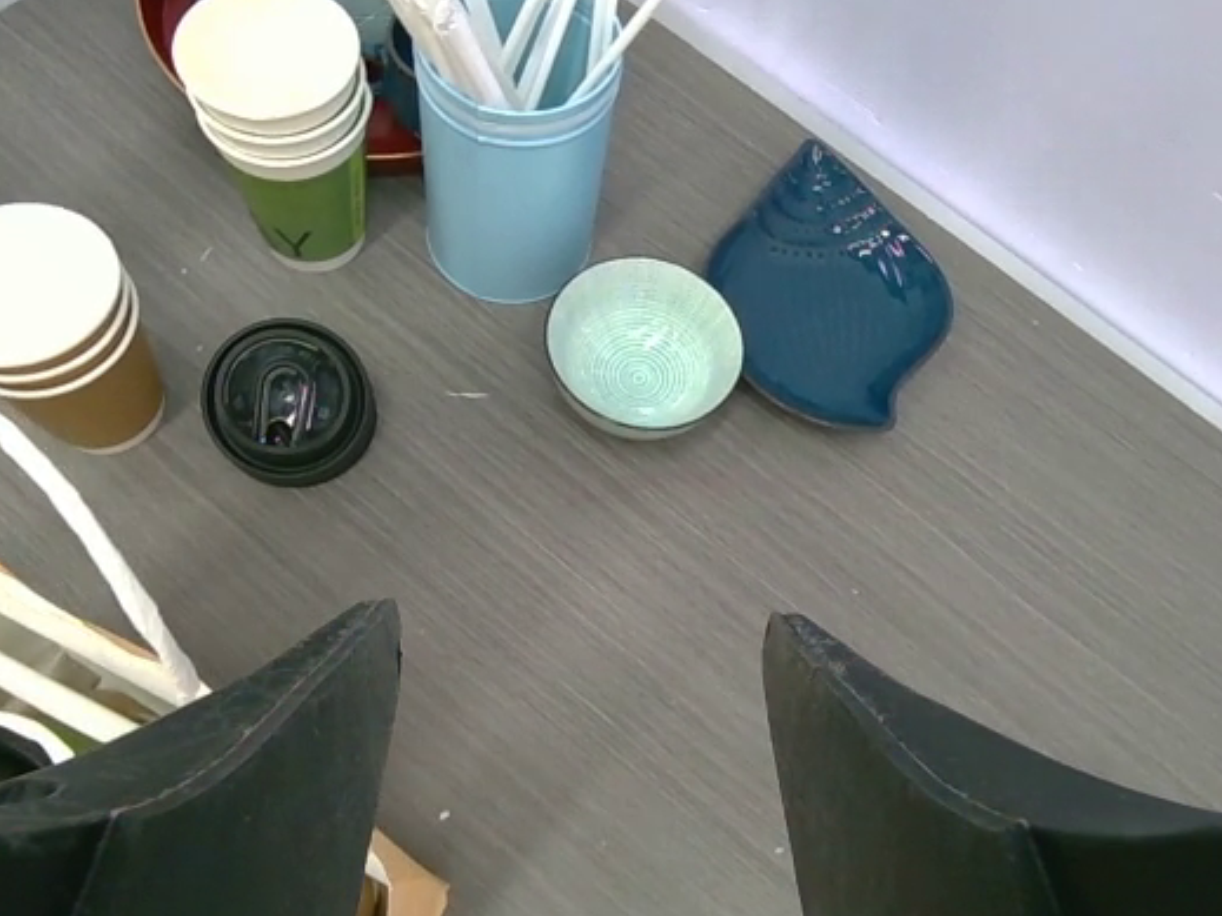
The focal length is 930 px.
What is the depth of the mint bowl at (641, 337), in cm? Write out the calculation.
Actual size ≈ 11.1 cm
Opposite edges: (574, 280), (711, 416)
Apparent size = √((711 − 574)² + (416 − 280)²) = 193 px
Distance = focal length × actual size / apparent size = 930 × 11.1 / 193 = 53.5 cm
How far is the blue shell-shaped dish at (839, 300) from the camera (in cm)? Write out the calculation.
Actual size ≈ 14.5 cm
Opposite edges: (741, 219), (903, 380)
Apparent size = √((903 − 741)² + (380 − 219)²) = 228 px
Distance = focal length × actual size / apparent size = 930 × 14.5 / 228 = 59.1 cm
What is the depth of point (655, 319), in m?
0.544
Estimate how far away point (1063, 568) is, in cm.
55.5
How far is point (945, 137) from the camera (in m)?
0.640
